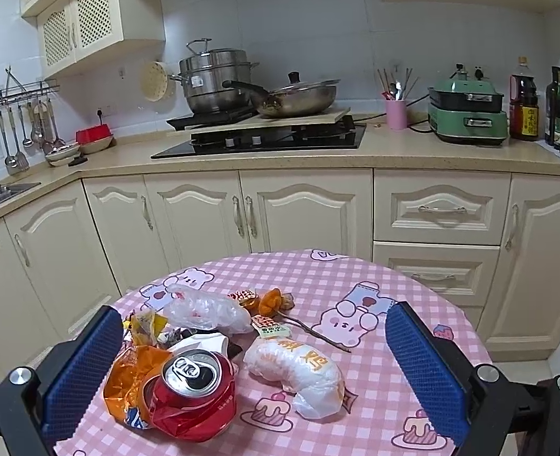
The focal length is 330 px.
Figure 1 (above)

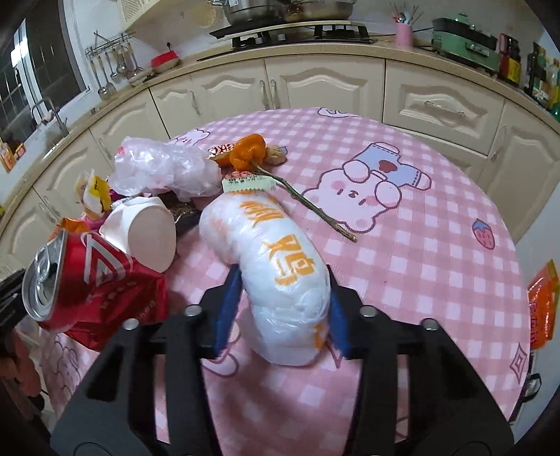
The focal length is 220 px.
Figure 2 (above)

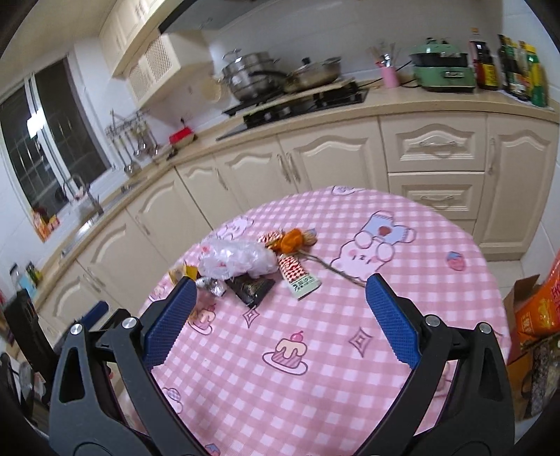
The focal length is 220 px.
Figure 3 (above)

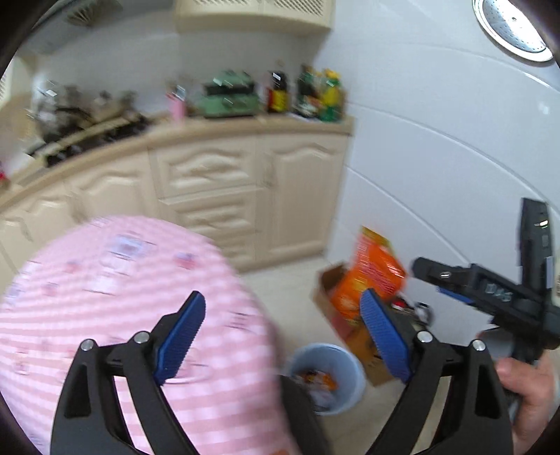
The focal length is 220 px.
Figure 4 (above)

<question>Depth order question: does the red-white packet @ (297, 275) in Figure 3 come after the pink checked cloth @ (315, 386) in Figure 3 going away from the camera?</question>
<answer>Yep.</answer>
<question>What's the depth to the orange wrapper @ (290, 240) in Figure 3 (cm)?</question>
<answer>30.2 cm.</answer>
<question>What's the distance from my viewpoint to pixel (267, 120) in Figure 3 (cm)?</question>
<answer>91.0 cm.</answer>
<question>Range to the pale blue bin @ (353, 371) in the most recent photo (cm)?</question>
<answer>56.7 cm.</answer>
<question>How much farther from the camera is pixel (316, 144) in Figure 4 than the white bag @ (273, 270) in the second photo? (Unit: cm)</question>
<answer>73.6 cm.</answer>
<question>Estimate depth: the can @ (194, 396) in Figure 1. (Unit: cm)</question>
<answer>22.6 cm.</answer>
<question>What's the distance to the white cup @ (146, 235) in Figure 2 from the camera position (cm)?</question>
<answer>13.0 cm.</answer>
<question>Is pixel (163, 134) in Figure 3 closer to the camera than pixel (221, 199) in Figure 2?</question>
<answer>Nope.</answer>
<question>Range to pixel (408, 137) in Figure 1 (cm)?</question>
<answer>98.0 cm.</answer>
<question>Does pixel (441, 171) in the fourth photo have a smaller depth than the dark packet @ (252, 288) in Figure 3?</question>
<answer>Nope.</answer>
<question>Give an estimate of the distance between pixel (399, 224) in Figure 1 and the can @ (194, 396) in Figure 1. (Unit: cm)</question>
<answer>78.7 cm.</answer>
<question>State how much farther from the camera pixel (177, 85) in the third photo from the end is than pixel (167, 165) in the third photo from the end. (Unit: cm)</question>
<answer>68.4 cm.</answer>
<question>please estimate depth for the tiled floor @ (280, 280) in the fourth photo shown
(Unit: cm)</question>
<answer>115.8 cm.</answer>
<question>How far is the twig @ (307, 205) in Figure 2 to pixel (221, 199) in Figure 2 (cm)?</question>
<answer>7.2 cm.</answer>
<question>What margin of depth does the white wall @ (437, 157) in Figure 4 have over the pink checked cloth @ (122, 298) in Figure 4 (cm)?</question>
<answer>29.6 cm.</answer>
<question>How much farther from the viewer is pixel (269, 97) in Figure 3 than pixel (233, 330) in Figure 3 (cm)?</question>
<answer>67.4 cm.</answer>
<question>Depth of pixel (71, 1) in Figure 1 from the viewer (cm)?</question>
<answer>113.1 cm.</answer>
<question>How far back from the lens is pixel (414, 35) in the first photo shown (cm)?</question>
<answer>107.3 cm.</answer>
